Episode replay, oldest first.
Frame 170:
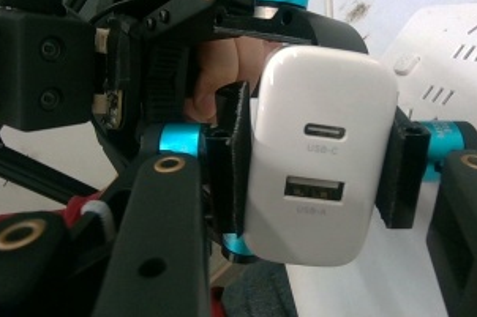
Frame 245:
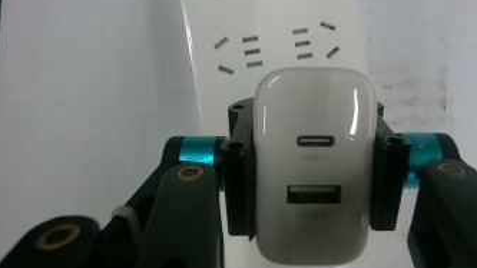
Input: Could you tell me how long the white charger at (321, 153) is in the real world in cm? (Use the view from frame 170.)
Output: 5.7 centimeters
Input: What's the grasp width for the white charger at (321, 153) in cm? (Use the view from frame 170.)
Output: 3.4 centimeters
